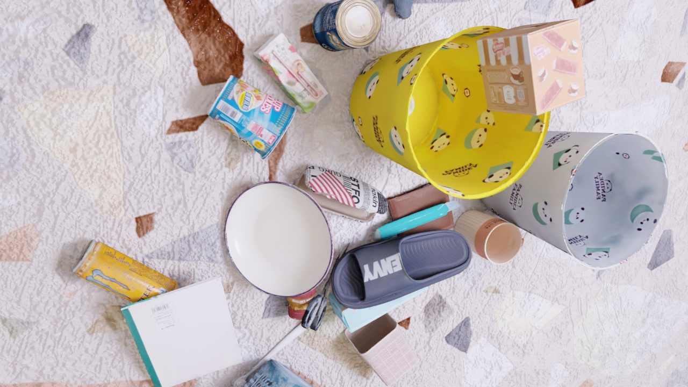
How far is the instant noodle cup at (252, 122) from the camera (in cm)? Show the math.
Opposite edges: (218, 95), (283, 135)
Real size across the view ~ 11.7 cm
Apparent size = sqrt((283 - 218)**2 + (135 - 95)**2) = 76 px
Focal length ~ 490 px
Distance from the camera = focal length * real size / apparent size = 490 * 11.7 / 76 = 75.4 cm
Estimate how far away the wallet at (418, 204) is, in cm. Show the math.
Opposite edges: (388, 208), (450, 200)
Real size across the view ~ 11.9 cm
Apparent size = sqrt((450 - 388)**2 + (208 - 200)**2) = 63 px
Distance from the camera = focal length * real size / apparent size = 490 * 11.9 / 63 = 92.6 cm
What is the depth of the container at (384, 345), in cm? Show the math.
Opposite edges: (345, 329), (390, 385)
Real size across the view ~ 13.7 cm
Apparent size = sqrt((390 - 345)**2 + (385 - 329)**2) = 72 px
Distance from the camera = focal length * real size / apparent size = 490 * 13.7 / 72 = 93.2 cm
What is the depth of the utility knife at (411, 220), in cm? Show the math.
Opposite edges: (374, 236), (458, 203)
Real size across the view ~ 16.6 cm
Apparent size = sqrt((458 - 374)**2 + (236 - 203)**2) = 90 px
Distance from the camera = focal length * real size / apparent size = 490 * 16.6 / 90 = 90.4 cm
